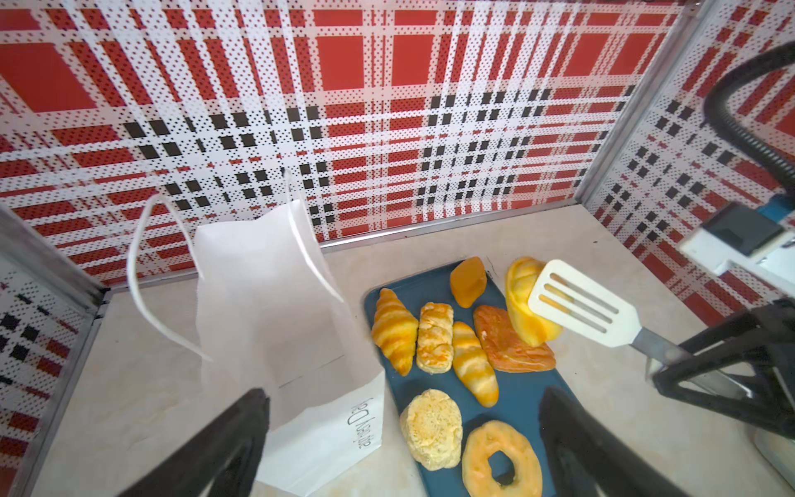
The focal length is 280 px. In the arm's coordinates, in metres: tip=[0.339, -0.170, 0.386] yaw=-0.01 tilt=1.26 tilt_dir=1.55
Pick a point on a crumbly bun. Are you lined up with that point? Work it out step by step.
Crumbly bun: at (431, 429)
Spot straight below the gripper: below the picture
Offset right in the picture: about 0.054 m
Offset up in the picture: about 0.073 m
Picture right, in the arm's axes = (cos(yaw), sin(yaw)) = (cos(-0.01), sin(-0.01)) = (1.000, -0.010)
Picture up, in the arm's axes = (-sin(yaw), cos(yaw)) = (0.010, 1.000)
Move = offset right * picture right + offset up * picture up = 0.054 * (1.000, -0.010) + 0.073 * (0.010, 1.000) = (0.055, 0.072) m
New position = tip + move = (0.339, -0.170) + (0.055, 0.072) = (0.394, -0.098) m
Distance to move = sqrt(0.055^2 + 0.072^2) = 0.091 m
Lined up (within 0.02 m)? 0.091 >= 0.02, so no
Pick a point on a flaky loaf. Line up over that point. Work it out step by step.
Flaky loaf: at (435, 338)
Spot straight below the gripper: below the picture
Offset right in the picture: about 0.070 m
Offset up in the picture: about 0.192 m
Picture right, in the arm's axes = (cos(yaw), sin(yaw)) = (cos(-0.01), sin(-0.01)) = (1.000, -0.010)
Picture up, in the arm's axes = (-sin(yaw), cos(yaw)) = (0.010, 1.000)
Move = offset right * picture right + offset up * picture up = 0.070 * (1.000, -0.010) + 0.192 * (0.010, 1.000) = (0.072, 0.191) m
New position = tip + move = (0.339, -0.170) + (0.072, 0.191) = (0.411, 0.021) m
Distance to move = sqrt(0.072^2 + 0.191^2) = 0.204 m
Lined up to begin with (within 0.02 m)? 0.204 >= 0.02, so no
